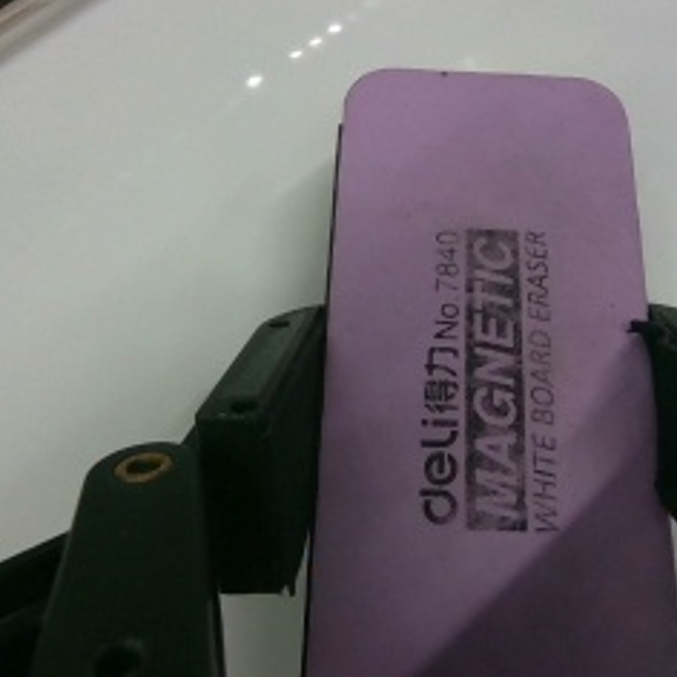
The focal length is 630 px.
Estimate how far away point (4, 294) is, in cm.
13.6
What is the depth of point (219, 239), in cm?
13.8
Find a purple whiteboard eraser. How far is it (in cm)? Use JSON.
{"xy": [494, 549], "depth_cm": 7.7}
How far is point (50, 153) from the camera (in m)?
0.148
